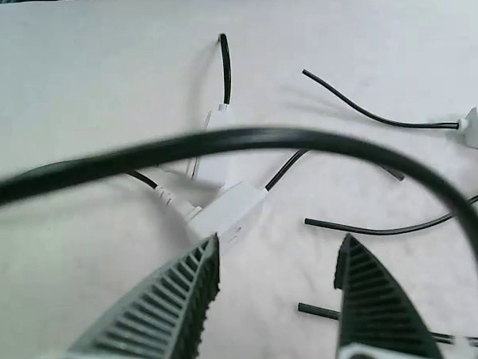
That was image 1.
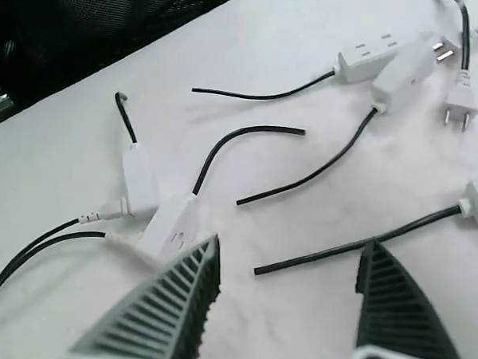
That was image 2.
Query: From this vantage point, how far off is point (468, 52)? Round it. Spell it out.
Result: Twenty-five centimetres.
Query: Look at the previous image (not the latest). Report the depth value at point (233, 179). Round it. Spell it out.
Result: Twenty-two centimetres.
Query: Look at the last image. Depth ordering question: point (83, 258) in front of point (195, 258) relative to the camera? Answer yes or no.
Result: No.
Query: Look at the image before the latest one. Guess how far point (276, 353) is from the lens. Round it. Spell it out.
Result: Eighteen centimetres.
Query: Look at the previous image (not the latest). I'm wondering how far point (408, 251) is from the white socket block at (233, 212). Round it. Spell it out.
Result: Ten centimetres.
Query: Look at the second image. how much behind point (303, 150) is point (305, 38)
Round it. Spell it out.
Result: Five centimetres.
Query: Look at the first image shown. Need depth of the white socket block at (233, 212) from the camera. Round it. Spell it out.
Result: Twenty centimetres.
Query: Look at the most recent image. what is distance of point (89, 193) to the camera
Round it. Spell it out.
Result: Twenty-eight centimetres.
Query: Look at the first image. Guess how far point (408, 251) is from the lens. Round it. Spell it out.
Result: Twenty-one centimetres.
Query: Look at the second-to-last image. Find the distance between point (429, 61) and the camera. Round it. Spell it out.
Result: Twenty-six centimetres.
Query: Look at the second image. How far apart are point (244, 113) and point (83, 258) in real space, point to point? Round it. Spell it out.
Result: Sixteen centimetres.
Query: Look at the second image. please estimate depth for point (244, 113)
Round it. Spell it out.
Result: Twenty-seven centimetres.
